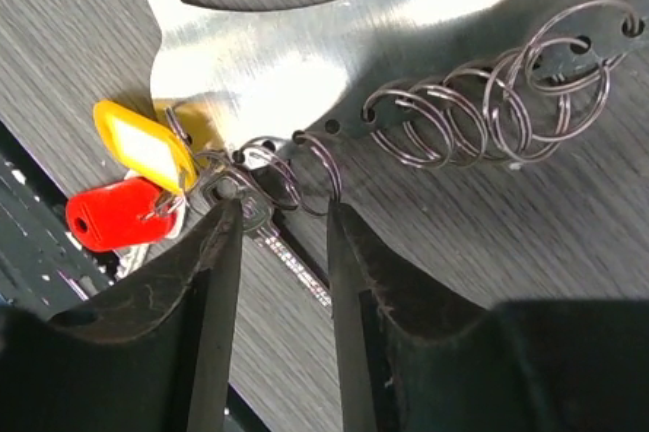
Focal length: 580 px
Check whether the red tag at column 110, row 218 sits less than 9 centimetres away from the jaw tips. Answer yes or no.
Yes.
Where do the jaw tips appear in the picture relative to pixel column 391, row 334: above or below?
Above.
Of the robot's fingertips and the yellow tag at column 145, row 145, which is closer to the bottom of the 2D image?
The robot's fingertips.
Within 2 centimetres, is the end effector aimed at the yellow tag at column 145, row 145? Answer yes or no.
No.
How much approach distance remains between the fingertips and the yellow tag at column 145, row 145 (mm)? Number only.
25
